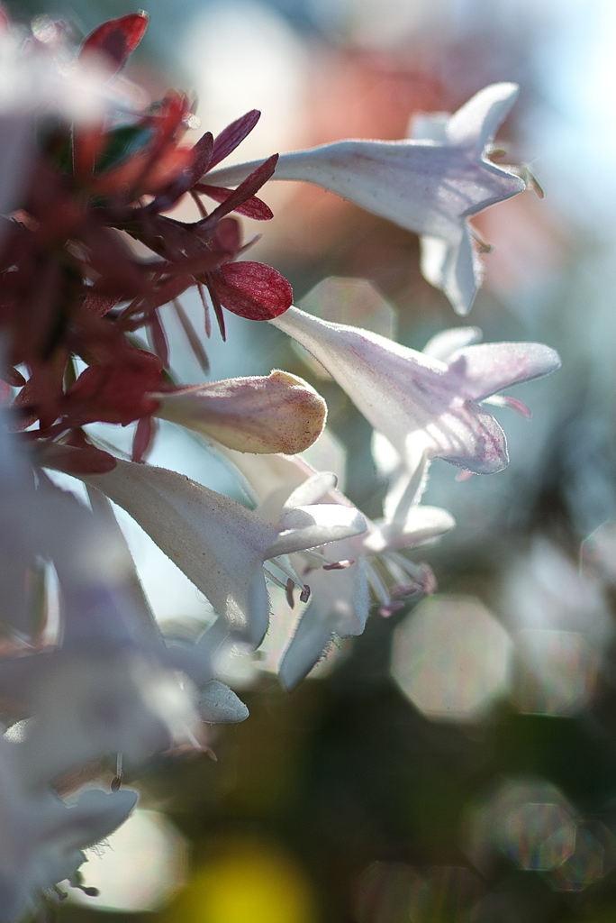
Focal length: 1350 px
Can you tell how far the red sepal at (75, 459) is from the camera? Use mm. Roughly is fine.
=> 65 mm
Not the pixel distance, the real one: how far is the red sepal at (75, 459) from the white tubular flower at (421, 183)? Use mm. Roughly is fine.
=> 28 mm
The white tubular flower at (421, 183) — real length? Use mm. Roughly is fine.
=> 18 mm
